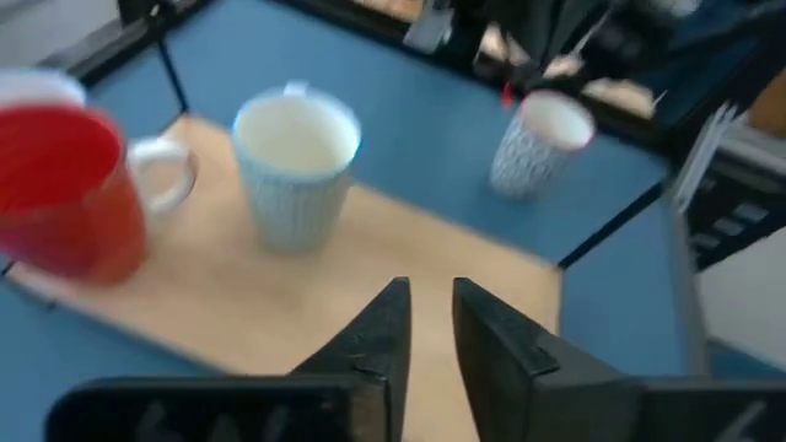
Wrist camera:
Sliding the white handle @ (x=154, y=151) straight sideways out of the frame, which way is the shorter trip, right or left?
Left.
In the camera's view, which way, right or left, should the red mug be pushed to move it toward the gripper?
Right.
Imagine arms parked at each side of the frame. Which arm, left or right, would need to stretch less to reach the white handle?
Left.
